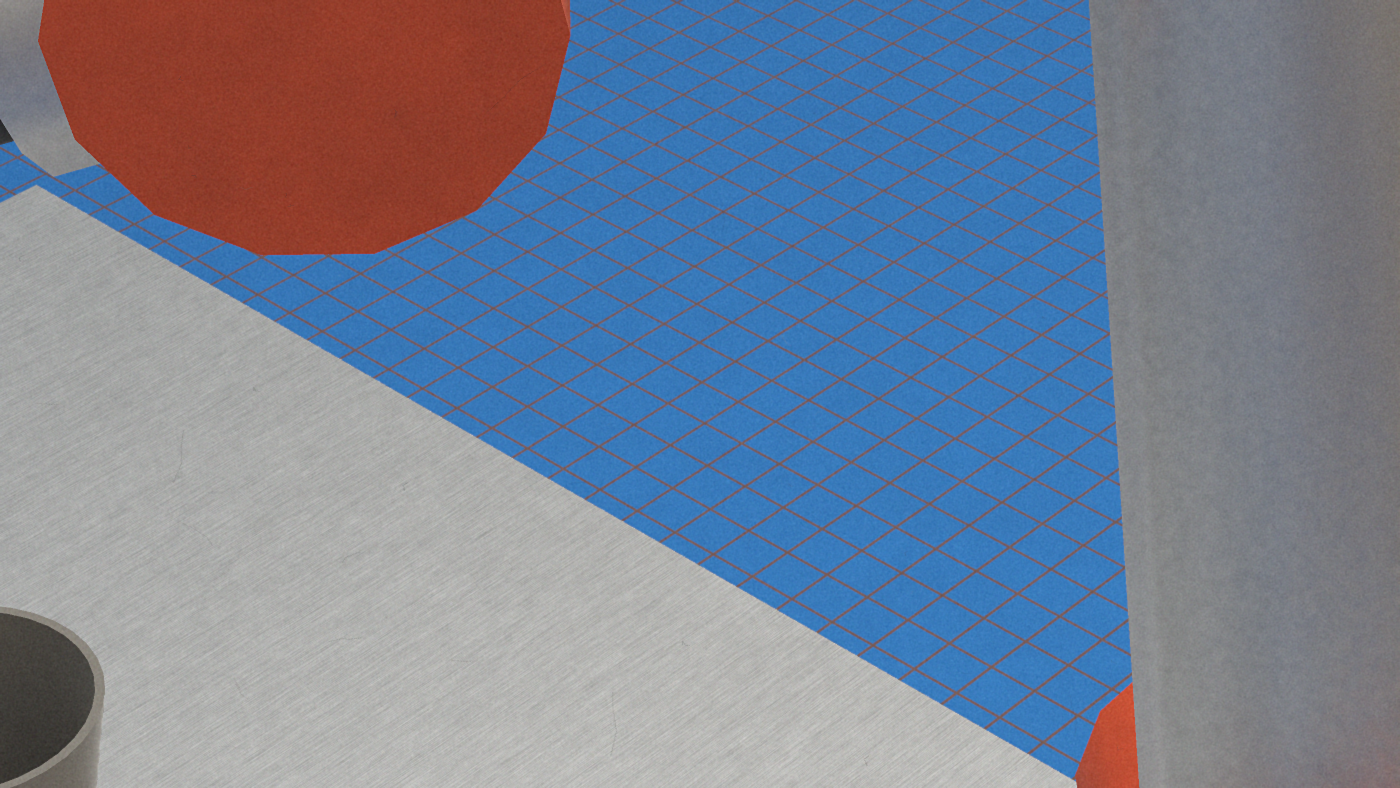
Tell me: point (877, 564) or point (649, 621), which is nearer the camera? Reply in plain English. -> Going with point (649, 621).
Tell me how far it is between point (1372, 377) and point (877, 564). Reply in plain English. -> Estimated: 1.98 m.
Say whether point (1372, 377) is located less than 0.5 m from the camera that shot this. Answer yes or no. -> No
